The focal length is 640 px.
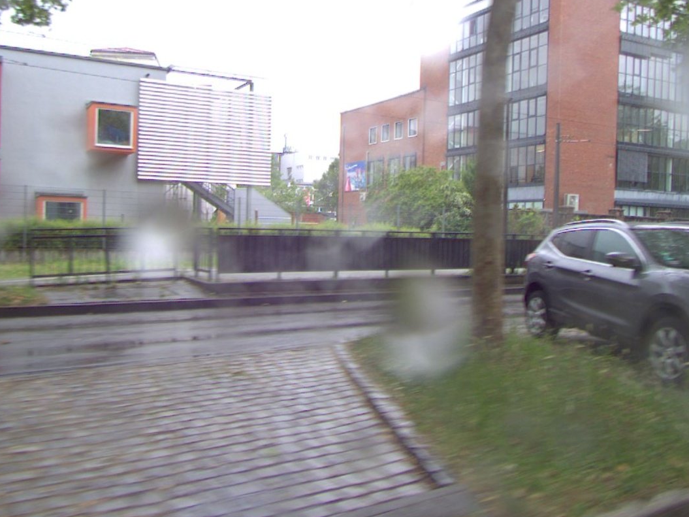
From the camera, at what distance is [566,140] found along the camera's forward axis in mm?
42865

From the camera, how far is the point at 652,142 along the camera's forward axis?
47.3 metres

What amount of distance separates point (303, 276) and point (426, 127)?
41.2 m

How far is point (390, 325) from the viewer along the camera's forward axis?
24.6ft

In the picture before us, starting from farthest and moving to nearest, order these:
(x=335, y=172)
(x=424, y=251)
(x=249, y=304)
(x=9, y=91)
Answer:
(x=335, y=172) → (x=9, y=91) → (x=424, y=251) → (x=249, y=304)

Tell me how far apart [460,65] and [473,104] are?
15.7 inches

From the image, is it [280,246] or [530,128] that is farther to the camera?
[530,128]

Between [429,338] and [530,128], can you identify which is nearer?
[429,338]

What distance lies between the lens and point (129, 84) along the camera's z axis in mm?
25472

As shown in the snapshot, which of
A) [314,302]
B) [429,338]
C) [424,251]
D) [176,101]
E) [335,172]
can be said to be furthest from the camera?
[335,172]

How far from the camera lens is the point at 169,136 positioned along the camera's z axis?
85.7 ft

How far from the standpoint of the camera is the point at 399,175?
36572 mm

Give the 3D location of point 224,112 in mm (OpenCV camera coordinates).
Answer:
(-5265, -6090, 27444)

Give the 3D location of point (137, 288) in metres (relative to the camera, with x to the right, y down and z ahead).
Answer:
(-3.56, 0.50, 10.76)

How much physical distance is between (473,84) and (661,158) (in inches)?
1863

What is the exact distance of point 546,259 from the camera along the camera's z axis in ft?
28.7

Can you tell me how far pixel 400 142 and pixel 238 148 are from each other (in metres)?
29.3

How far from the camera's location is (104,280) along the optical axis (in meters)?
11.7

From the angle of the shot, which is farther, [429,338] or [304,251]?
[304,251]

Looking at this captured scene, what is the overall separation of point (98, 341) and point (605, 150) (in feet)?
133

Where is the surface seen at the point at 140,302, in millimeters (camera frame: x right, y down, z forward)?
(-3356, 694, 10304)

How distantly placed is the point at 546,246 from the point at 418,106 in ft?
151

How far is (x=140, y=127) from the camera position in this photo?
25.6 m
